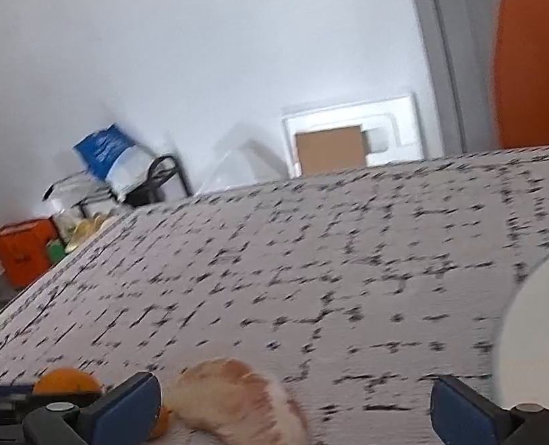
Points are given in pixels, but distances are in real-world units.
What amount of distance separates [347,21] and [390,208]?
4.154ft

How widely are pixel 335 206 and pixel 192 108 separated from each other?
1.473m

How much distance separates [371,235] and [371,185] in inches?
3.65

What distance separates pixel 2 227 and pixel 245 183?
1.590 m

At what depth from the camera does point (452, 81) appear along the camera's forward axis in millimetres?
1410

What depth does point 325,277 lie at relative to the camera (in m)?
0.290

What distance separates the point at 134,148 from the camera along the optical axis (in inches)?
71.72

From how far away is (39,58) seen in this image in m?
1.882

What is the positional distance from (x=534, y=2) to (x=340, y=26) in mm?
997

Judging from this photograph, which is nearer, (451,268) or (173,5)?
(451,268)

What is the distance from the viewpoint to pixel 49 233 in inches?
80.78

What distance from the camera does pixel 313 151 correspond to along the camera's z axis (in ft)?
5.291

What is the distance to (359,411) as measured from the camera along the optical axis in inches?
7.51

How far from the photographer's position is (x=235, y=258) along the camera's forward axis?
350 mm

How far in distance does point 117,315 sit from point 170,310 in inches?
1.75

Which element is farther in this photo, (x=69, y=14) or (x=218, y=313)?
(x=69, y=14)

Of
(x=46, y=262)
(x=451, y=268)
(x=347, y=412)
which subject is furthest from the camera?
(x=46, y=262)

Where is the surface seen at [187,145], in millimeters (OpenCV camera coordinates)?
(-323, -287, 1838)

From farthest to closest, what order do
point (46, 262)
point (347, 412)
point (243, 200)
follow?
point (46, 262) > point (243, 200) > point (347, 412)

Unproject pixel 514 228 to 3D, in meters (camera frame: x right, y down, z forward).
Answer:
(0.142, 0.002, 0.274)

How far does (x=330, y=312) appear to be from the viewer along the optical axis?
0.843ft

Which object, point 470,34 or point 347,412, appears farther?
point 470,34

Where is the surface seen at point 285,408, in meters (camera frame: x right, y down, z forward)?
(0.004, 0.073, 0.187)
